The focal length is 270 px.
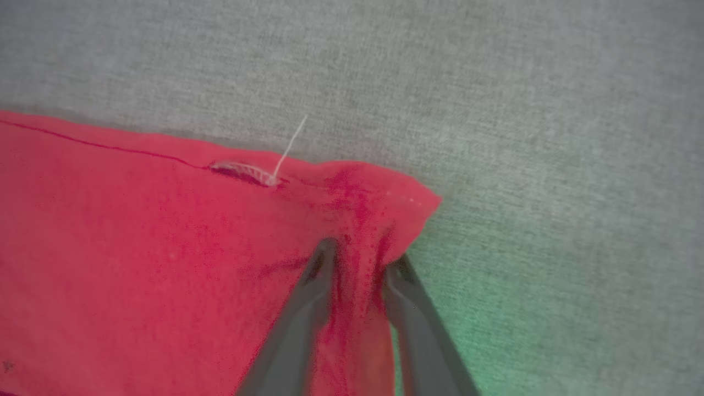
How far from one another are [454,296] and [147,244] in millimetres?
115

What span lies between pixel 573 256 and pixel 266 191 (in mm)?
117

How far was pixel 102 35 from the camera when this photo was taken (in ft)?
0.388

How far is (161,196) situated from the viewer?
0.100 metres

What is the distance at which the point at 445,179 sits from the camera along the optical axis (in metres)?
0.105

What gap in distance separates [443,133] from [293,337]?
8.7cm

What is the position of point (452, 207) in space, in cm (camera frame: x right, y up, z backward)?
(3.9, -0.4, -10.4)

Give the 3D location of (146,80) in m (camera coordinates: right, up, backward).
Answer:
(-0.088, 0.050, -0.114)

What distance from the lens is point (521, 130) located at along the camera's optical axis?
105 millimetres

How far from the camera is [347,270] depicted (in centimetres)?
9.2

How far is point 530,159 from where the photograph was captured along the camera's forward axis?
0.341 ft

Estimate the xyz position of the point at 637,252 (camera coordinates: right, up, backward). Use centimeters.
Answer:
(10.9, -2.2, -10.0)

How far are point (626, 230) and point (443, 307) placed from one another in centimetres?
7.6

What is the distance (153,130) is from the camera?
11.2 cm

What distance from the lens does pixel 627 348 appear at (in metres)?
0.098

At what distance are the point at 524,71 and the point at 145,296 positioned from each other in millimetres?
169

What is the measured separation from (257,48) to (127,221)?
85 mm

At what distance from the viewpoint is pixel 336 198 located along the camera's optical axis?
0.095 metres
